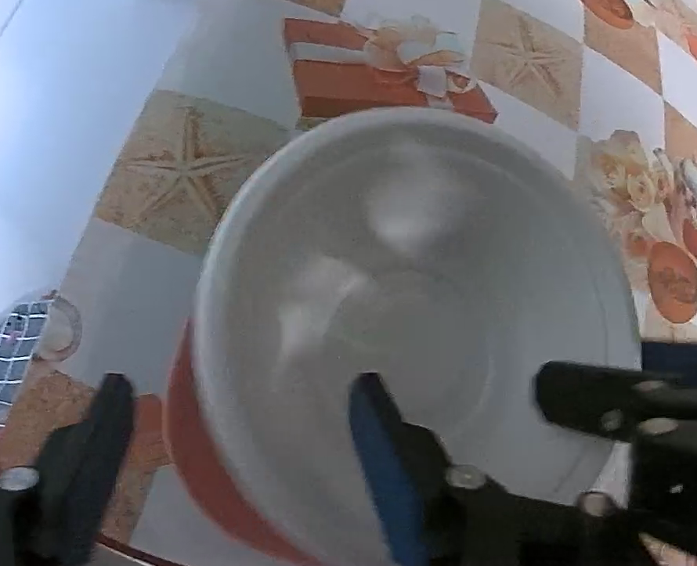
If I'm looking through this camera, how far away is pixel (170, 111)? Measure in cm. A rough figure will do.
18cm
camera to pixel (246, 113) distance pls
Measure in cm. A rough figure will do.
19cm
Pixel (612, 170) and pixel (246, 113): distance? Measure in cm. A rough figure will do.
18cm
